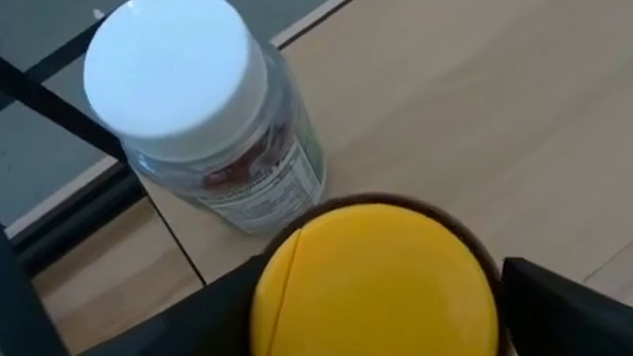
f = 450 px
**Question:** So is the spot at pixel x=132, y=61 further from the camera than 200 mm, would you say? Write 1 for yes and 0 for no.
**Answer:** 0

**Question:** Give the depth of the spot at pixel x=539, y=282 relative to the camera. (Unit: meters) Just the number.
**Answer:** 0.087

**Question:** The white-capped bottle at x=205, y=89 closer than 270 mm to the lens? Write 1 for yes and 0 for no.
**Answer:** 1

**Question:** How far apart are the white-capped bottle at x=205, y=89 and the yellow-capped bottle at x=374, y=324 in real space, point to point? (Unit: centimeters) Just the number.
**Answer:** 7.8

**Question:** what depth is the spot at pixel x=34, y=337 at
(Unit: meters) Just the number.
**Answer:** 0.092

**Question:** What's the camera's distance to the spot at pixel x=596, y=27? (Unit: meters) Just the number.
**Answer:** 0.234

